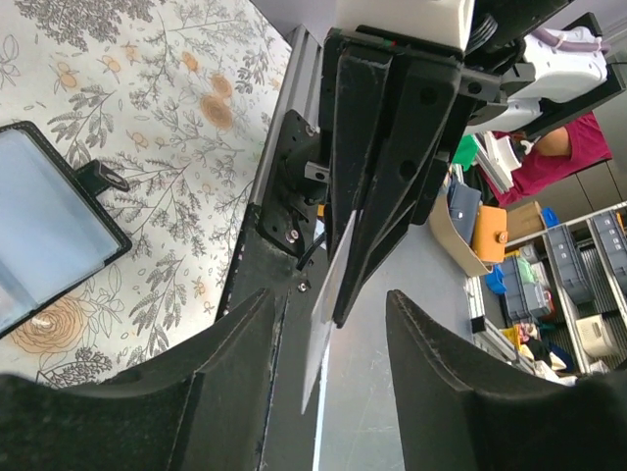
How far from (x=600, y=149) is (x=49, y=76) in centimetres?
151.6

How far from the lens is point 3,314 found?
0.230 m

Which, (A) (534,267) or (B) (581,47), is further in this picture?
(A) (534,267)

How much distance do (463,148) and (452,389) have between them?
99.6 centimetres

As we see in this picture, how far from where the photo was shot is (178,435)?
0.182ft

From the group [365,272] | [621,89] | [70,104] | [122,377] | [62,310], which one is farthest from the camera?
[621,89]

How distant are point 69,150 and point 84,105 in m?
0.045

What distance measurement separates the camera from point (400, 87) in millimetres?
182

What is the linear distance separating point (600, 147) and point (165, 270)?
1.469 m

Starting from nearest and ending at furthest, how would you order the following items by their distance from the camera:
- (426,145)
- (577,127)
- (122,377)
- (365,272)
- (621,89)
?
(122,377)
(426,145)
(365,272)
(621,89)
(577,127)

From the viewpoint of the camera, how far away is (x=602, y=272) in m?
3.391

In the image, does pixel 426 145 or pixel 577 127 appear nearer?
pixel 426 145

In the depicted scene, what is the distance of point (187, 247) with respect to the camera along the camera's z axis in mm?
349

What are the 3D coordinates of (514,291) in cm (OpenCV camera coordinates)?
(170.1, 47.5, 344.5)

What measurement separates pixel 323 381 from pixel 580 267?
379.2 centimetres

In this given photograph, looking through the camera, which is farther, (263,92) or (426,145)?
(263,92)

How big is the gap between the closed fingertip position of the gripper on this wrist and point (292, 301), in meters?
0.269

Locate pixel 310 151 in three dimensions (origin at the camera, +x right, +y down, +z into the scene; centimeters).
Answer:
(-0.3, -9.0, 45.4)

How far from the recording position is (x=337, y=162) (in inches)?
7.60

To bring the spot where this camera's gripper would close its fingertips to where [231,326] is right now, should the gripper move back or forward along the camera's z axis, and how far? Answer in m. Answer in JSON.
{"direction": "back", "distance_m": 0.046}

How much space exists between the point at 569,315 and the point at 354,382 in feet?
11.914

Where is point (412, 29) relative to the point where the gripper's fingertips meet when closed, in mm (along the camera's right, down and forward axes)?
(36, -106, 25)

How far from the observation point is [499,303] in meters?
3.595

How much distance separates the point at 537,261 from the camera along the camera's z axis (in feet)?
12.282

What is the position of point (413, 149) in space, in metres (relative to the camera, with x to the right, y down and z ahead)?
(0.045, -0.038, 0.184)

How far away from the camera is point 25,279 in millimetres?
243

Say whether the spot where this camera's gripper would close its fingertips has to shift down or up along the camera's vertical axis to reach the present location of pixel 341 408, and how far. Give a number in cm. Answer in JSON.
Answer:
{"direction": "down", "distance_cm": 15.0}
